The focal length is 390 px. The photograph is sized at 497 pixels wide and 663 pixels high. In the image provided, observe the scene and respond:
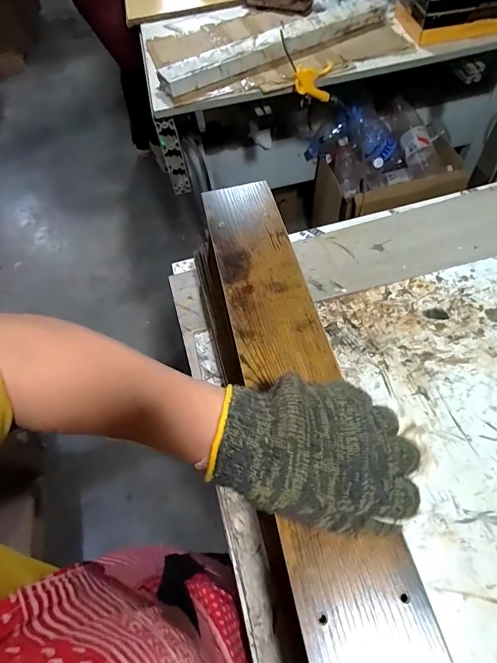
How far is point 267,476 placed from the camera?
23.3 cm

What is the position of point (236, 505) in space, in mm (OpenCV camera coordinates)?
(-13, 192, 428)

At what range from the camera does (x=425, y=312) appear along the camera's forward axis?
54.8cm

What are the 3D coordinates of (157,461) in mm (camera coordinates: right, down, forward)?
(-321, 457, 1365)

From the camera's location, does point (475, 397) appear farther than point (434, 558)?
Yes

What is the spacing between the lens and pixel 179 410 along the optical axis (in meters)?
0.251

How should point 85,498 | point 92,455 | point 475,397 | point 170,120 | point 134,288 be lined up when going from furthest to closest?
point 134,288 → point 92,455 → point 85,498 → point 170,120 → point 475,397

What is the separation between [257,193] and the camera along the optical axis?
0.474m

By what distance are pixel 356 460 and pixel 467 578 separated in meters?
0.266

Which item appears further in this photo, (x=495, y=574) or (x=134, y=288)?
(x=134, y=288)

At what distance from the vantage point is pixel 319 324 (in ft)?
1.238

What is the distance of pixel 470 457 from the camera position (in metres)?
0.437

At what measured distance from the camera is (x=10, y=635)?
166 mm

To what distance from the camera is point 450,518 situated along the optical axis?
0.409 meters

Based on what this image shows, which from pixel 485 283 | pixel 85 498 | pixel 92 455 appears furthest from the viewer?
pixel 92 455

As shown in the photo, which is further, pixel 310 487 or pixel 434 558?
pixel 434 558

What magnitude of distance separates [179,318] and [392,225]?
38.6cm

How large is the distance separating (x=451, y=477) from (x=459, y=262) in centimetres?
32.9

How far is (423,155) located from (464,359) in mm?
1118

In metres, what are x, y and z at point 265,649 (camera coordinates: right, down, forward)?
(0.015, 0.296, 0.362)

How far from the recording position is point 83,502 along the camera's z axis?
1.340 meters

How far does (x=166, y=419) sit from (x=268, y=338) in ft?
0.484

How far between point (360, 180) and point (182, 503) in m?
1.321
